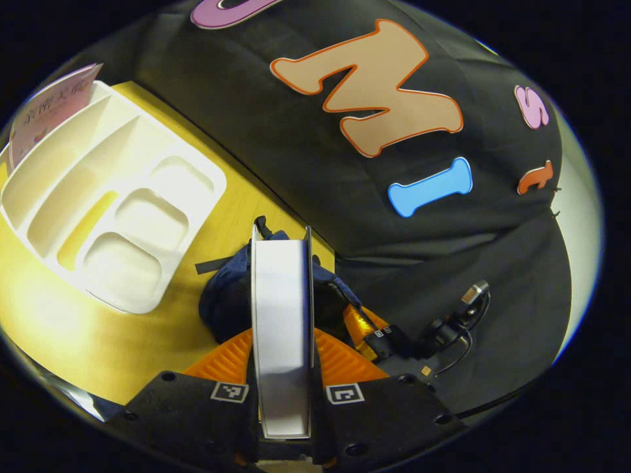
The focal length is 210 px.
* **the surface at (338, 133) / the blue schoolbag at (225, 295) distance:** 45.9 centimetres
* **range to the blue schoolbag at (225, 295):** 37.5 centimetres
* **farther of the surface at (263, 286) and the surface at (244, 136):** the surface at (244, 136)
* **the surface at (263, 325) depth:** 10.2 centimetres
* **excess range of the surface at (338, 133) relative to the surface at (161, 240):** 21.5 centimetres
